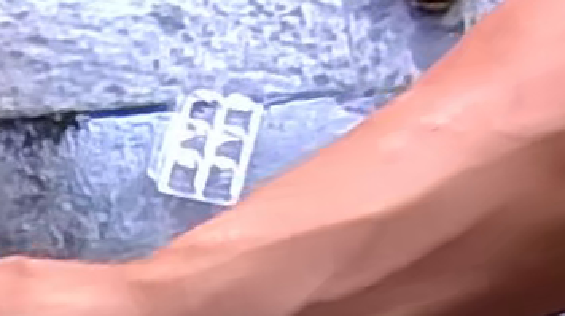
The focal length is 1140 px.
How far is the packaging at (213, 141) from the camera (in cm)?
74.6
